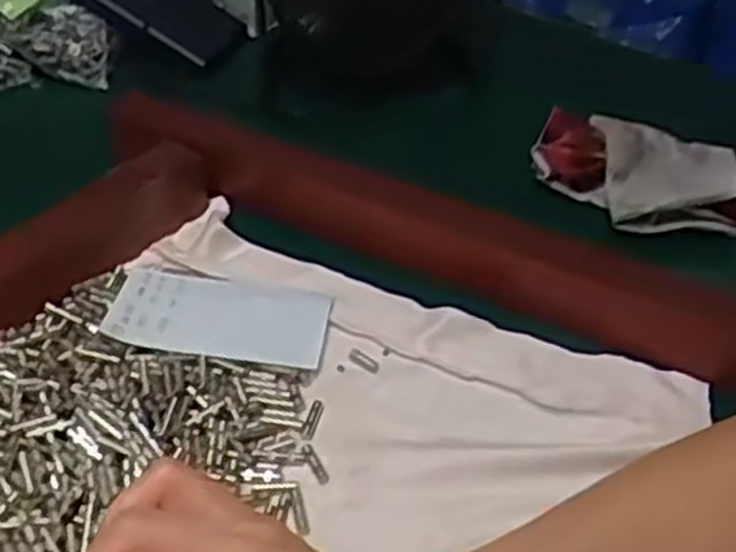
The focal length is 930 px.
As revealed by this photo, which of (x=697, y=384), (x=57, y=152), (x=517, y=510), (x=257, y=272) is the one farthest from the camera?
(x=57, y=152)

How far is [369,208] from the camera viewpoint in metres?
0.473

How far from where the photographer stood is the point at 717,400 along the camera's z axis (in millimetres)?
427

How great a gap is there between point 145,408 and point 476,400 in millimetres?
148

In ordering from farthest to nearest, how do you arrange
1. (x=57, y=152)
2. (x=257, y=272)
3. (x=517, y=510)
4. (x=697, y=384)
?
(x=57, y=152), (x=257, y=272), (x=697, y=384), (x=517, y=510)

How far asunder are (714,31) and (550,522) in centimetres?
90.8

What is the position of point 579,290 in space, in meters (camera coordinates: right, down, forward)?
(0.099, 0.007, 0.432)

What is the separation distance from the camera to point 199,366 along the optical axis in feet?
1.427

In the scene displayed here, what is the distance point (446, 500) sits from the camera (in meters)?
0.388

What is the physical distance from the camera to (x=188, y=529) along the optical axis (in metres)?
0.288

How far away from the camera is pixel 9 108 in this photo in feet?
2.033

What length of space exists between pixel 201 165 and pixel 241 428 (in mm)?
169

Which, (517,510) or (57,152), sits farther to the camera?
(57,152)

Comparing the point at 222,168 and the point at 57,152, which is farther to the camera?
the point at 57,152

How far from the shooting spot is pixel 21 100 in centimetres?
62.4

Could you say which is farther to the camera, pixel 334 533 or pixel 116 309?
pixel 116 309

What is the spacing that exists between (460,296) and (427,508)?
0.117 m

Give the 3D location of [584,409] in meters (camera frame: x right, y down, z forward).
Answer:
(0.097, 0.060, 0.414)

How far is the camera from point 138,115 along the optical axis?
1.714 ft

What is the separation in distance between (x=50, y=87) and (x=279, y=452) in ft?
1.141

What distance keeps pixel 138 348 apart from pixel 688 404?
10.11 inches

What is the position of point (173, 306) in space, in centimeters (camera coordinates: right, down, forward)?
(-9.6, 1.5, 46.3)

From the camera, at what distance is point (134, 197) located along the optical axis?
0.499 metres
